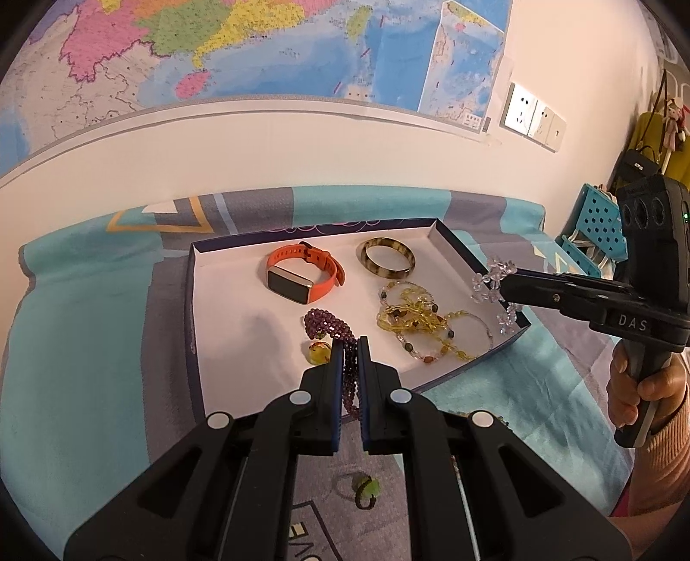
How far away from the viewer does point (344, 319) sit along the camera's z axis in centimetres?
22.8

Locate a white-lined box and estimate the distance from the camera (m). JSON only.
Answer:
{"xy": [192, 302], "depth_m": 0.187}

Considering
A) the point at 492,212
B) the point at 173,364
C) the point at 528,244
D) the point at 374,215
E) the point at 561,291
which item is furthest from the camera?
the point at 492,212

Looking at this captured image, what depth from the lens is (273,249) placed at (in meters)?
0.263

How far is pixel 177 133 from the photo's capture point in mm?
210

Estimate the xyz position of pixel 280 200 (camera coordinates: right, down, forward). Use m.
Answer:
(-0.079, -0.091, 0.295)

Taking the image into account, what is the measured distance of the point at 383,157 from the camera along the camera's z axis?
328 millimetres

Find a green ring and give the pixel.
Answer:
(367, 490)

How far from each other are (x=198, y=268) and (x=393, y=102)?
11.65 inches

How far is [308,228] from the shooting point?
26.7cm

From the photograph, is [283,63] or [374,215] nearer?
[283,63]

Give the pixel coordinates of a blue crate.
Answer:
[600, 225]

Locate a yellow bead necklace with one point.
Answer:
(414, 311)

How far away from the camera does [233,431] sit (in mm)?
64

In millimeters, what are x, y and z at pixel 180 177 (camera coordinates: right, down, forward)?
(-191, -115, 244)

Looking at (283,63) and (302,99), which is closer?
(283,63)

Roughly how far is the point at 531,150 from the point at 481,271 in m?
0.369

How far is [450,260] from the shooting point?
317 mm

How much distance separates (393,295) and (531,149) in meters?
0.464

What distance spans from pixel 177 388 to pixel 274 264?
0.143 meters

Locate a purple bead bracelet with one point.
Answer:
[328, 324]

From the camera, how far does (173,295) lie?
21.0 centimetres

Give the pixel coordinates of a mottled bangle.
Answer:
(385, 273)
